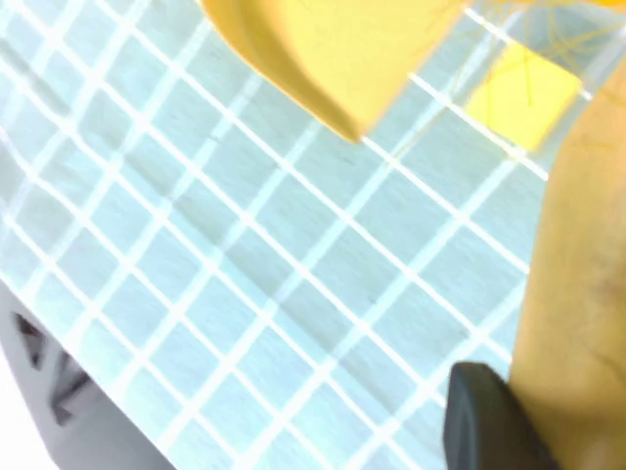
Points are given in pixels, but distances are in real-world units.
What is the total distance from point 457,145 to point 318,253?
3.73 inches

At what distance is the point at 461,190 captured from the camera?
0.988 feet

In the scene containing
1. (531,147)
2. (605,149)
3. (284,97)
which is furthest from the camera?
(284,97)

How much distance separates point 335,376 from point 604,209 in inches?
10.37

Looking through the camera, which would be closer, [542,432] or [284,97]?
[542,432]

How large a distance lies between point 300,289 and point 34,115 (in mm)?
225

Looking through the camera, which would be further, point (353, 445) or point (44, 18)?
point (44, 18)

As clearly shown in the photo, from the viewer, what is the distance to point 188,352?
0.374m

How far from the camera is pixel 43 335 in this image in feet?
1.432

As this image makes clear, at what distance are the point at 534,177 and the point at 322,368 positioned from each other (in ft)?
0.502

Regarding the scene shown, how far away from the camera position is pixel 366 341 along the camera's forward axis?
0.327 meters

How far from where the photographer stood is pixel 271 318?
348 mm

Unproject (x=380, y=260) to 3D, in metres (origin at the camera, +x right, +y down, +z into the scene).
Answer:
(0.037, 0.007, 0.320)

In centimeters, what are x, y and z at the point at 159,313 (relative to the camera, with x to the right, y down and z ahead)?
(-9.7, 4.2, 38.0)

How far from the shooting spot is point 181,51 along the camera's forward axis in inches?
14.14

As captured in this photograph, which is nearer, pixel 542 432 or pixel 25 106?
pixel 542 432

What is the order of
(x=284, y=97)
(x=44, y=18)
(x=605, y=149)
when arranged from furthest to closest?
(x=44, y=18) > (x=284, y=97) > (x=605, y=149)

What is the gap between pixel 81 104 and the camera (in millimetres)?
391

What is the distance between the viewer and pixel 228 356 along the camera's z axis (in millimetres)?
363

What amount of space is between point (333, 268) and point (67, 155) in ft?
0.662

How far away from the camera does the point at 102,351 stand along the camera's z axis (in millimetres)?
401

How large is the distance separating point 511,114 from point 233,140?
15.5 cm

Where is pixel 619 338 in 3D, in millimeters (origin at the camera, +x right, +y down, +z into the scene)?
(42, 12, 82)
